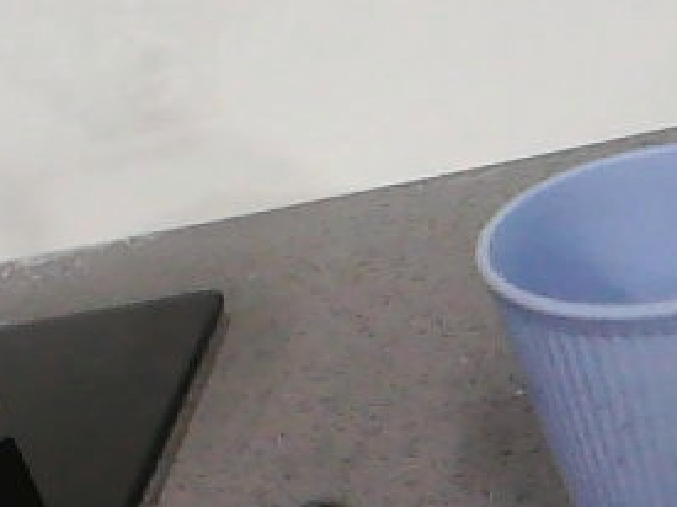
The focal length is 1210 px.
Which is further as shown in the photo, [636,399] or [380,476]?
[380,476]

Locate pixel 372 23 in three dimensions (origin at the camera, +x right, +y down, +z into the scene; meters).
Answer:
(0.017, -0.112, 0.593)

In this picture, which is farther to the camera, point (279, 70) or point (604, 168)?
point (279, 70)

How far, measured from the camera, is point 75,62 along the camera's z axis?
0.617m

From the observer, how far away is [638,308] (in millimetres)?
247

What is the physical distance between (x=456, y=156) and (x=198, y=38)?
144 mm

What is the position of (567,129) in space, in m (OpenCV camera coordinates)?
(0.113, -0.062, 0.609)

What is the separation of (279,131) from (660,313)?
399 millimetres

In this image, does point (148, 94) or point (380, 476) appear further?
point (148, 94)

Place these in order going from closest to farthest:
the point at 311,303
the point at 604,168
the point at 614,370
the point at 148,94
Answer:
the point at 614,370, the point at 604,168, the point at 311,303, the point at 148,94

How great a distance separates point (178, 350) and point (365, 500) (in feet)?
0.472

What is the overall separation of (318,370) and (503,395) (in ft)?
0.272

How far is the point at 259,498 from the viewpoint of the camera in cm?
40.9

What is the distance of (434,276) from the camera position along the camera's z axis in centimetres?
52.6

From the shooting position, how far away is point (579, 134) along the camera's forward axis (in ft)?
1.998

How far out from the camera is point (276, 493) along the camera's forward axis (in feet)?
1.345

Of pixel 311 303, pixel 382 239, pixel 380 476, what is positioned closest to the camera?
pixel 380 476

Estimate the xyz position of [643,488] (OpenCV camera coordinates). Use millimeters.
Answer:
(68, 52, 273)

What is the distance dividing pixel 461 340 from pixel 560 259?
16.5 cm

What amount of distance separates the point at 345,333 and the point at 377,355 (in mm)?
27

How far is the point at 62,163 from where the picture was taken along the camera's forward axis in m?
0.645

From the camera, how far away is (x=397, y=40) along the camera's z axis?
1.955 ft

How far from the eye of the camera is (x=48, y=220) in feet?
2.174
